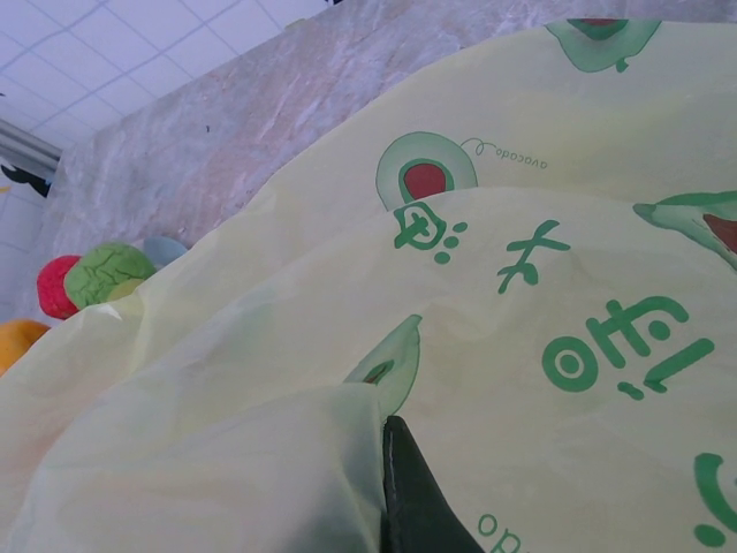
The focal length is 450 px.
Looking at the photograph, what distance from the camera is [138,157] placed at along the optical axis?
547 mm

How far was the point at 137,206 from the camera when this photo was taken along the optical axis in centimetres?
50.7

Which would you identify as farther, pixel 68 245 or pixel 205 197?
pixel 68 245

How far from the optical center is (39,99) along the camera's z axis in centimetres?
61.1

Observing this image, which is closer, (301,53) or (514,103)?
(514,103)

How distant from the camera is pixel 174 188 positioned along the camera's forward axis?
47.9cm

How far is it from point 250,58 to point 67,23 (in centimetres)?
21.3

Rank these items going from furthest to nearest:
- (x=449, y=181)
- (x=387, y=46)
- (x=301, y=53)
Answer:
1. (x=301, y=53)
2. (x=387, y=46)
3. (x=449, y=181)

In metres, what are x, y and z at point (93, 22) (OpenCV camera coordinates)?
(-0.309, -0.282, 0.493)

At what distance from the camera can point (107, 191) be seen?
561 millimetres

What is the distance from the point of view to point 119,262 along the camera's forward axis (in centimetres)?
38.3

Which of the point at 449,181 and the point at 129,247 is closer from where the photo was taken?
the point at 449,181

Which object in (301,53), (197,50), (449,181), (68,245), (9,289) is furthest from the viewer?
(9,289)

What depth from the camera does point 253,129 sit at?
435mm

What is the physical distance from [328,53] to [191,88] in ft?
0.70

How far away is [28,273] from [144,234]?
0.27 m

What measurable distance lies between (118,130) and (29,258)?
0.22 meters

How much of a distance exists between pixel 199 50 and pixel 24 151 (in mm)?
377

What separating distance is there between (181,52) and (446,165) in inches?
18.88

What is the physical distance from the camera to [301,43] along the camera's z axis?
1.448 ft

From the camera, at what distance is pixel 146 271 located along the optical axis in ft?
1.30

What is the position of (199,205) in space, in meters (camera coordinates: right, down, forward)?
(-0.170, -0.070, 0.442)

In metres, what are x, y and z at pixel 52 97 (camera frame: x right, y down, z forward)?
(-0.436, -0.244, 0.606)
